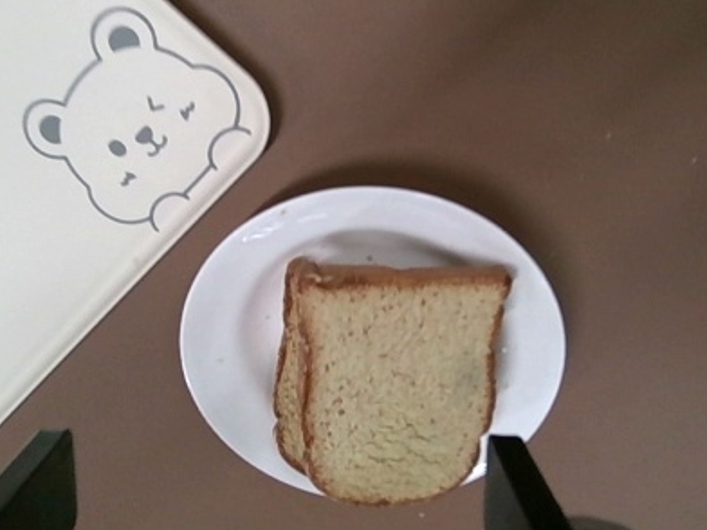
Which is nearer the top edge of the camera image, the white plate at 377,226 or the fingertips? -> the white plate at 377,226
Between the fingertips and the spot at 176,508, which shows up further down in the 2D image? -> the spot at 176,508
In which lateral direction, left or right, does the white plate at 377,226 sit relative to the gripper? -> right
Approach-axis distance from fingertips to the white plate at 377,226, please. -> approximately 22.8 centimetres
